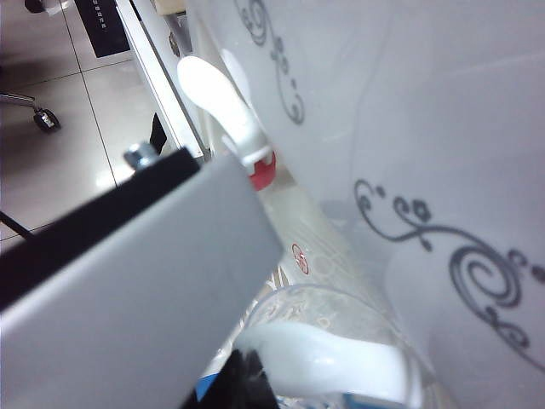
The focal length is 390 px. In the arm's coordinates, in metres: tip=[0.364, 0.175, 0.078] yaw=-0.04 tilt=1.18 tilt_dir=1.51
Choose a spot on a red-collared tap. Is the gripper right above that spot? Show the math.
Red-collared tap: pixel (260, 170)
Going straight down, the gripper lands at: (241, 354)
Gap right in the image ≈ 0.001 m
Gap up in the image ≈ 0.085 m
Image right, in the arm's axes = (cos(yaw), sin(yaw)) = (cos(-0.04), sin(-0.04)) = (0.999, -0.040)
Image up, in the arm's axes = (-sin(yaw), cos(yaw)) = (0.040, 0.999)
Move = gap right × image right + gap up × image up = 0.001 × (0.999, -0.040) + 0.085 × (0.040, 0.999) = (0.004, 0.085) m
Goal = tip + move = (0.364, 0.175) + (0.004, 0.085) = (0.368, 0.260) m
Distance to move = √(0.004² + 0.085²) = 0.085 m
Lined up (within 0.02 m)? 0.085 ≥ 0.02, so no
